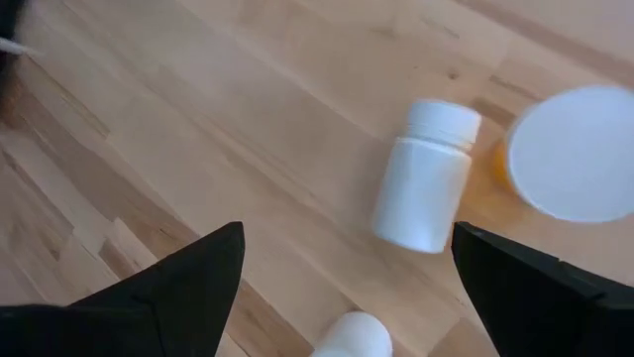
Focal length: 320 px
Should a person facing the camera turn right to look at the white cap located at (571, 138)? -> No.
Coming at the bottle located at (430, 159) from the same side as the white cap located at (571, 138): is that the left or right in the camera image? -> Right.
